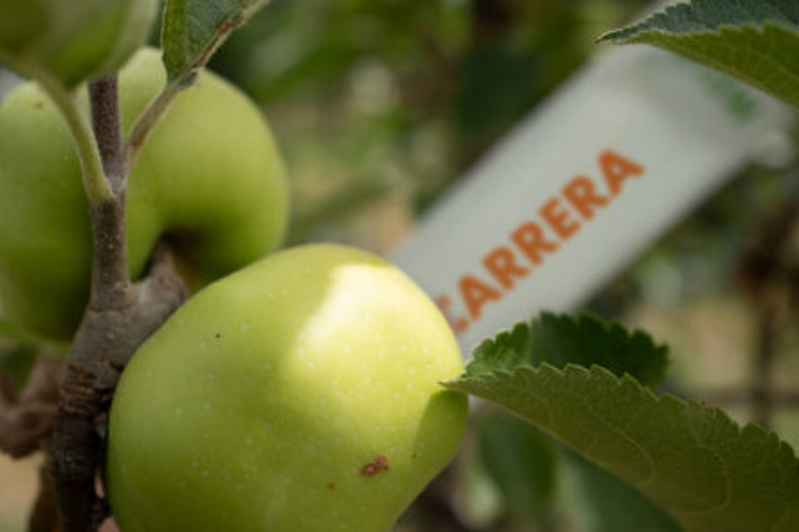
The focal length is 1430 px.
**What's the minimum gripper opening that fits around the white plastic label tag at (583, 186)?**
Looks like 38 mm.

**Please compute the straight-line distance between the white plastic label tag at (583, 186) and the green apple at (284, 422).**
103 mm or so.

